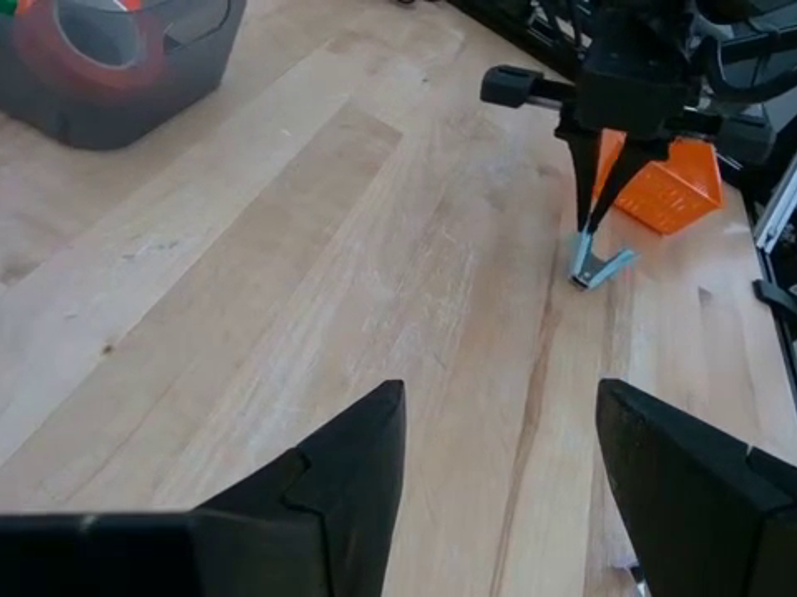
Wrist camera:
fingertip-to-orange basket near (671, 193) distance ... 40.8 cm
